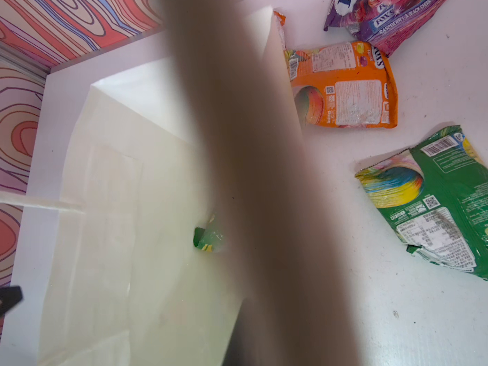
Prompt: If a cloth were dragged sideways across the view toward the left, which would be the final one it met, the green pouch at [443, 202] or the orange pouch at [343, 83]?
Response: the orange pouch

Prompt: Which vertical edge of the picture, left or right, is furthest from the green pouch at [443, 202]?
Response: left

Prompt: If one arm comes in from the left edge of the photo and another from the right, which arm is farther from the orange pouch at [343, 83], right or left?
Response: left

